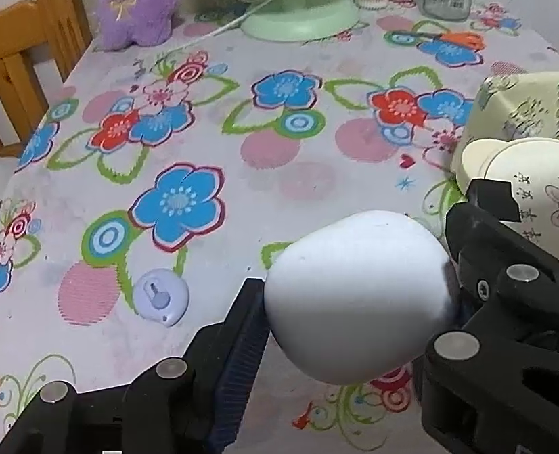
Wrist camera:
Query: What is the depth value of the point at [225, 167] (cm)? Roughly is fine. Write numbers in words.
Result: Thirty-six centimetres.
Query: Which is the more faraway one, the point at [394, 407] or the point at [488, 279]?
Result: The point at [394, 407].
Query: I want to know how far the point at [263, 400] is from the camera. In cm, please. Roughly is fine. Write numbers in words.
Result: Twenty-three centimetres.
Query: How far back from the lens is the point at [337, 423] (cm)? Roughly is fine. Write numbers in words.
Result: Twenty-one centimetres.
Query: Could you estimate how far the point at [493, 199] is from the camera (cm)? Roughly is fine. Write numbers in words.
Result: Twelve centimetres.
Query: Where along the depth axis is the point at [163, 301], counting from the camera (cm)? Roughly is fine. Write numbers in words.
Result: Twenty-seven centimetres.
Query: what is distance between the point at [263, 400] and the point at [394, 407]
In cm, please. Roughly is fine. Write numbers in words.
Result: Seven centimetres.
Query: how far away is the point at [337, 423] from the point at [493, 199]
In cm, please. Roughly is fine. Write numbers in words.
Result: Sixteen centimetres.
